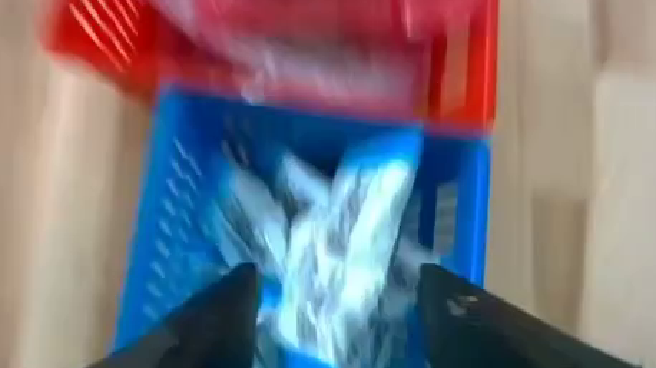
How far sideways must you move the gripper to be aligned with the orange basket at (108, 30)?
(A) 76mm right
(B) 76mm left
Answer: B
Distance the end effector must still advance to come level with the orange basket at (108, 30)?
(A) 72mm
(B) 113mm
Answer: A
